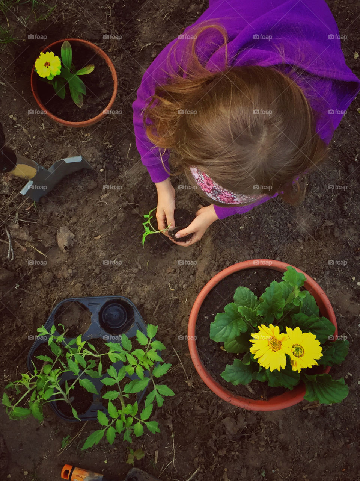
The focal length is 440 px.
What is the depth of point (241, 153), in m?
0.54
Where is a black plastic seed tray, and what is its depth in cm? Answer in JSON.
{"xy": [102, 328], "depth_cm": 77.0}
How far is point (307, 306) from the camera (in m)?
0.69
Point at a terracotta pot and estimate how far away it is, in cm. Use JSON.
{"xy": [210, 380], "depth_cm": 71.9}
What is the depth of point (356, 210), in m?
0.86
